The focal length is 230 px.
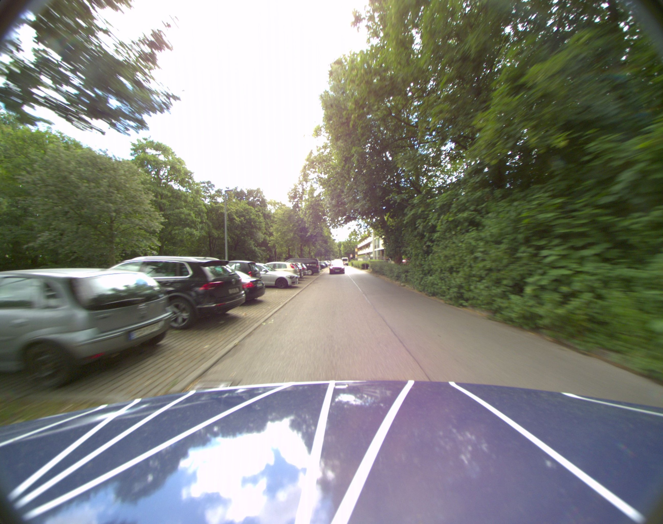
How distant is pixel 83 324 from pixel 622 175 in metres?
7.81

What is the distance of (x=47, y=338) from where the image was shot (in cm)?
274

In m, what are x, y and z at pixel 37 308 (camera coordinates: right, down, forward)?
(-3.60, 0.54, 2.84)

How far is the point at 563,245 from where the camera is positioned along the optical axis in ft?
14.0

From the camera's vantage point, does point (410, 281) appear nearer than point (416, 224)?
No

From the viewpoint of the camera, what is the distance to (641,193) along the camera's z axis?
3.16m

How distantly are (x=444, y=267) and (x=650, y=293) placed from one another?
434 centimetres

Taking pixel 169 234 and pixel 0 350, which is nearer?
pixel 0 350

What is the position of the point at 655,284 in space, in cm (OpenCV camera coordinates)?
(403, 25, 291)

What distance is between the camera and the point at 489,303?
5.21 m

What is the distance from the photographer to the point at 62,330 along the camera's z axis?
2747mm

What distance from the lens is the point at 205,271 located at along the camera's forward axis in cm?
556

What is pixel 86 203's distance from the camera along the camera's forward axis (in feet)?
41.4

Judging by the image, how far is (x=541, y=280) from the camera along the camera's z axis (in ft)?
13.7

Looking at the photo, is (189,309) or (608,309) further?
(189,309)

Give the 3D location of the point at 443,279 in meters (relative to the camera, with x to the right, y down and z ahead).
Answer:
(3.48, 0.47, 7.34)

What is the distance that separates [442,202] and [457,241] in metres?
1.49

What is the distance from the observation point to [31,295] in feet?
9.45

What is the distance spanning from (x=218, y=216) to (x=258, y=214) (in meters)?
5.71

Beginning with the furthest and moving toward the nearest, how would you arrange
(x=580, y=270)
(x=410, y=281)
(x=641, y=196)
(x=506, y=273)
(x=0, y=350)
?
(x=410, y=281), (x=506, y=273), (x=580, y=270), (x=641, y=196), (x=0, y=350)

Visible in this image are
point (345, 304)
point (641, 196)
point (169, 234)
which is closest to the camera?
point (641, 196)

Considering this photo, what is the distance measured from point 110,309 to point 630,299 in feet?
25.1

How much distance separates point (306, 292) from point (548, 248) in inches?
402
